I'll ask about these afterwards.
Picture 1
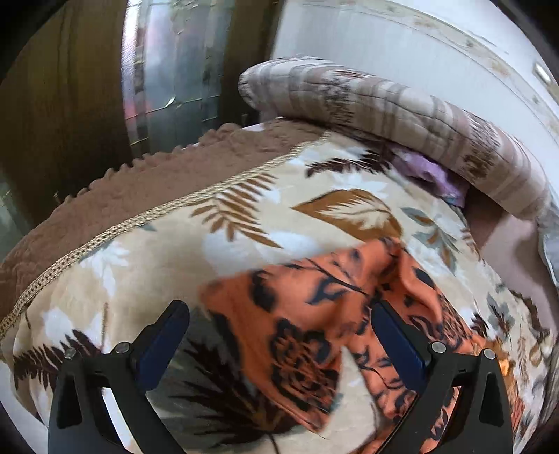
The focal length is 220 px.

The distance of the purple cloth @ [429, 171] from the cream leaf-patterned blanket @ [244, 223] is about 0.348 m.
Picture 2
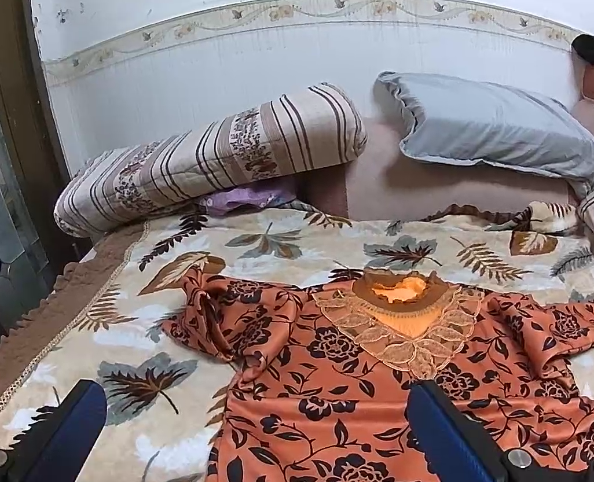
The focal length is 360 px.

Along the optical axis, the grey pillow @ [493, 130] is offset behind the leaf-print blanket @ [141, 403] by 0.300 m.
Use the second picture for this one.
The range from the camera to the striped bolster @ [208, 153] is 0.685 m.
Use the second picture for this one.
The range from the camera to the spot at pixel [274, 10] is 0.902 m.
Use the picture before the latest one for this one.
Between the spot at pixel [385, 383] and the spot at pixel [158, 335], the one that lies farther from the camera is the spot at pixel [385, 383].
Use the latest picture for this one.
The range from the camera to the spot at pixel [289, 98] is 0.728 m.
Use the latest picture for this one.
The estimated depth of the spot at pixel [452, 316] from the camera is 0.509 m.
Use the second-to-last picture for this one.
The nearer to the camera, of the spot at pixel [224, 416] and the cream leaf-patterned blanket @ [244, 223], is the spot at pixel [224, 416].
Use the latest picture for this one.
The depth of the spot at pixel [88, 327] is 0.523 m.
